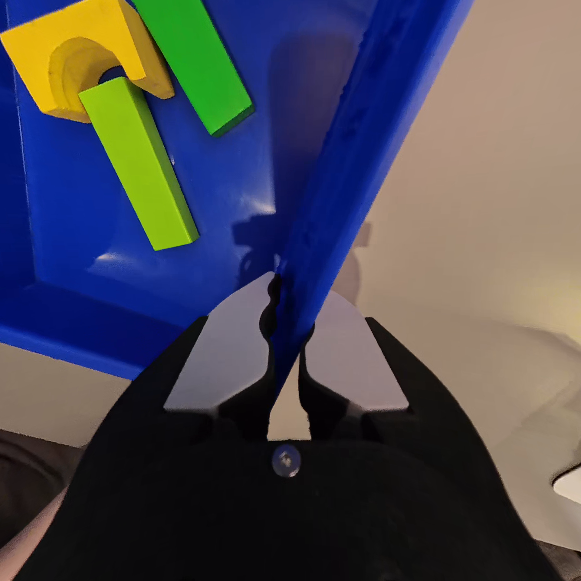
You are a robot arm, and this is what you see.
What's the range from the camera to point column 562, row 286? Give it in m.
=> 0.184 m
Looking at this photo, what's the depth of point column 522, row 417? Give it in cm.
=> 24.5 cm
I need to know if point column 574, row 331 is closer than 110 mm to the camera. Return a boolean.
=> False
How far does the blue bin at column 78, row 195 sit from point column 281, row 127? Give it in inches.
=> 5.8 in
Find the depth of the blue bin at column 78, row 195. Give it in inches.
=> 6.7 in
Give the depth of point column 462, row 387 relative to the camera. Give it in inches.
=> 9.1 in
